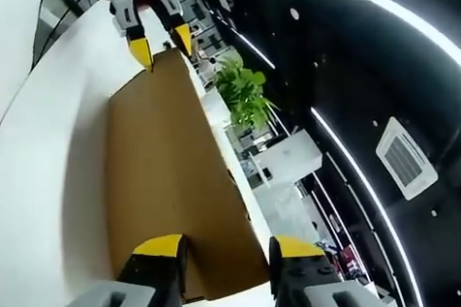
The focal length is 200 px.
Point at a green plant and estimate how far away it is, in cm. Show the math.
Location: (238, 83)
Endpoints: (225, 100), (264, 82)
Apparent size = sqrt((264 - 225)^2 + (100 - 82)^2) = 43 px
True size ≈ 18.8 cm
Distance = focal length * true size / apparent size = 200 * 18.8 / 43 = 87.4 cm
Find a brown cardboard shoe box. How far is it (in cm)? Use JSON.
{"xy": [169, 184], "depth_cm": 15.1}
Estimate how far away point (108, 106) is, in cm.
27.0
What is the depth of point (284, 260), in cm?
8.0
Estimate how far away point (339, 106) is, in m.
3.298
